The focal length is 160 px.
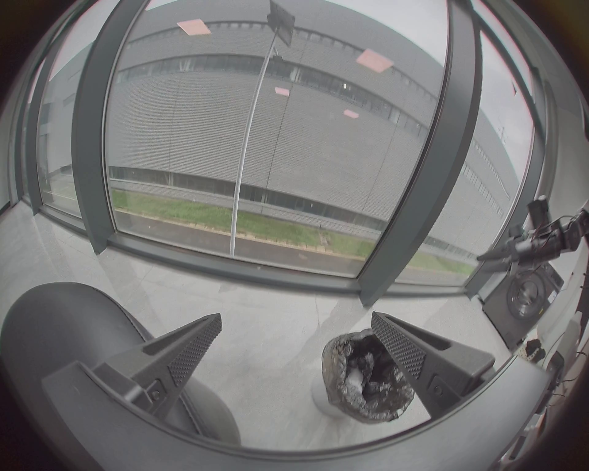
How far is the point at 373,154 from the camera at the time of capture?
0.530 m

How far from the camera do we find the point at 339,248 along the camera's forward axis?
0.747 m

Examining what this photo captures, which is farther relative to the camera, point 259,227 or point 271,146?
point 259,227

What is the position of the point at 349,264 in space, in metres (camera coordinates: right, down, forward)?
(0.287, 0.147, 0.800)

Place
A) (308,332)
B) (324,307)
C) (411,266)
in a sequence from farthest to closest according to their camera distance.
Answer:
1. (411,266)
2. (324,307)
3. (308,332)

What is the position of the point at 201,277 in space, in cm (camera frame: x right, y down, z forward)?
(-42.2, 18.9, 64.2)

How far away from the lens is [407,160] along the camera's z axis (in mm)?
537

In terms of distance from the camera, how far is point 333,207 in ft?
2.092

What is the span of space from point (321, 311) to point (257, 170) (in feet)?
2.134

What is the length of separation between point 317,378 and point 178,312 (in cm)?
55.5

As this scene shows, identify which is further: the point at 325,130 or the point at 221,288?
the point at 221,288

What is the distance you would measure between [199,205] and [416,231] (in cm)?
88.1

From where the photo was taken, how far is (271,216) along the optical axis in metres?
0.644

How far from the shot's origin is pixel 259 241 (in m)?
0.702

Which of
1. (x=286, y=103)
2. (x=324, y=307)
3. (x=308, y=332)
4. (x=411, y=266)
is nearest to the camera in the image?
(x=286, y=103)

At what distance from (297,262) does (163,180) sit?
709 mm

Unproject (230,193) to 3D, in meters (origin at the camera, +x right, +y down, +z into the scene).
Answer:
(-0.254, -0.166, 0.585)

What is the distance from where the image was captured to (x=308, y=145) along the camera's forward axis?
0.512 meters

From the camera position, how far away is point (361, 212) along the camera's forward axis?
0.654m

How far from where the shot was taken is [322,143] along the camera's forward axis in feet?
1.669

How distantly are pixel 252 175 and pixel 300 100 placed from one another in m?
0.318

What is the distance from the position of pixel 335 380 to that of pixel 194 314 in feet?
1.712
